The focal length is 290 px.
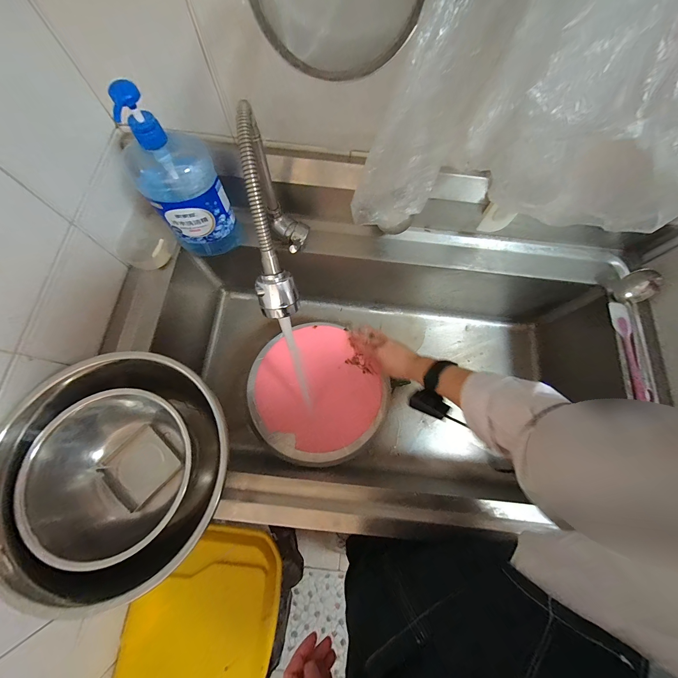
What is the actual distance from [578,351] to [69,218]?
0.959m

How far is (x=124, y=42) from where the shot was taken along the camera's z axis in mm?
399

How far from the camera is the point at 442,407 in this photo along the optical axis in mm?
486

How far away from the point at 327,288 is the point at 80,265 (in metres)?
0.575

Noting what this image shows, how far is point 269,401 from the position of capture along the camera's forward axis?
1.883ft

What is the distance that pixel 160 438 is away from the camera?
1.497ft

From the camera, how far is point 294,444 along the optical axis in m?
0.555

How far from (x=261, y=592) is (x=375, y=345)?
2.101ft

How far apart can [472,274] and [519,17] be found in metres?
0.427

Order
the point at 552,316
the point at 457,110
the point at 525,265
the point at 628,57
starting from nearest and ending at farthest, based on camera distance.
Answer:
the point at 628,57 → the point at 457,110 → the point at 525,265 → the point at 552,316

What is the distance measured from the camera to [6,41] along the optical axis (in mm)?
322

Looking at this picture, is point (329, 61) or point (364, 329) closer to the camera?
point (329, 61)

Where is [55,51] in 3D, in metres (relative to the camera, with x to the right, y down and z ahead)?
(-0.370, -0.376, 0.378)

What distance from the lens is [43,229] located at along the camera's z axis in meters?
0.393

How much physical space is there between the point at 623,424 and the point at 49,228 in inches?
28.82

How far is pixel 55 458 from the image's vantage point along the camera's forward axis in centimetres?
39.0

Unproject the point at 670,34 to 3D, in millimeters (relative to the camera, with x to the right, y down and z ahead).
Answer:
(164, -151, 143)

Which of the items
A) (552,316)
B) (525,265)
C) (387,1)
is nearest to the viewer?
(387,1)

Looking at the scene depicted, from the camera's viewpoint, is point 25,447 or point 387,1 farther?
point 25,447

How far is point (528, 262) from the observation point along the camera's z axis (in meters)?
0.585

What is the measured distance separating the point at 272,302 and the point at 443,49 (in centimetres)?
26.4

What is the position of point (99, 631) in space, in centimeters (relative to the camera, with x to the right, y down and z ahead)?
(-48.0, 58.8, 58.0)

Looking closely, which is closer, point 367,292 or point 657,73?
point 657,73
